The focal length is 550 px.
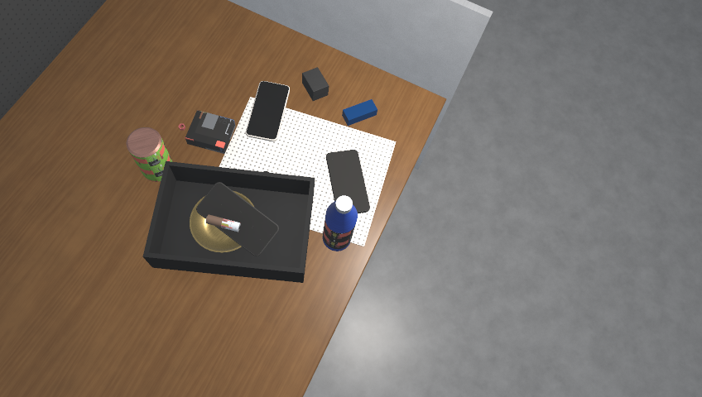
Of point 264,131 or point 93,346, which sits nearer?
point 93,346

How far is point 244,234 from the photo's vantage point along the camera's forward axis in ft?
3.545

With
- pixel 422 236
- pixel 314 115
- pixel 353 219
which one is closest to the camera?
pixel 353 219

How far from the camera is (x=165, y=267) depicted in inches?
42.41

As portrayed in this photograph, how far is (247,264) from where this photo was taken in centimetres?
103.1

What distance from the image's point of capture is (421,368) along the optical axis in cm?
172.2

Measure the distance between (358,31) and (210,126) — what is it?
21.15 inches

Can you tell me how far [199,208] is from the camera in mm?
1083

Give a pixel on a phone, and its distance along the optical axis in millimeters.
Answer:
(267, 111), 1239 millimeters

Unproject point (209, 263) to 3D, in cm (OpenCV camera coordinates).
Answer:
(-26.4, 12.1, 102.5)

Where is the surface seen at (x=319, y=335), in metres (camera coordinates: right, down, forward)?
(-0.062, 0.267, 1.068)

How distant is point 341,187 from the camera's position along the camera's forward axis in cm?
118.3

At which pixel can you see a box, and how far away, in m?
(210,131), 1.184 m

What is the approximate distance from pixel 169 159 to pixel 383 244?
0.915m

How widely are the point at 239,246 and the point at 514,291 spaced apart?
3.631ft

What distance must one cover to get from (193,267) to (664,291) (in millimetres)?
1633

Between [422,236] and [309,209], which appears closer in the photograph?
[309,209]

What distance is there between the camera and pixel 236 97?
1257 mm

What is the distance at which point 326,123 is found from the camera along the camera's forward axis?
1250 millimetres
